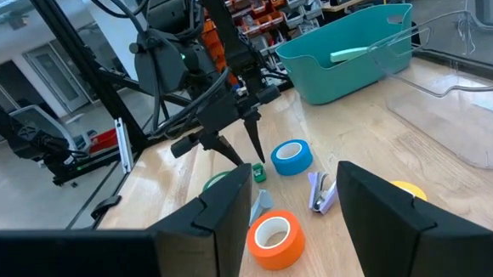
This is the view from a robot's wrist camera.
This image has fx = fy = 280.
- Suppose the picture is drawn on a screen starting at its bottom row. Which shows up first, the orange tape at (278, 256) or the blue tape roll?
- The orange tape.
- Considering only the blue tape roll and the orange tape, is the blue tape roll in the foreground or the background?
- The background.
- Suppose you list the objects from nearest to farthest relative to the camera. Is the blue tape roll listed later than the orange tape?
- Yes.
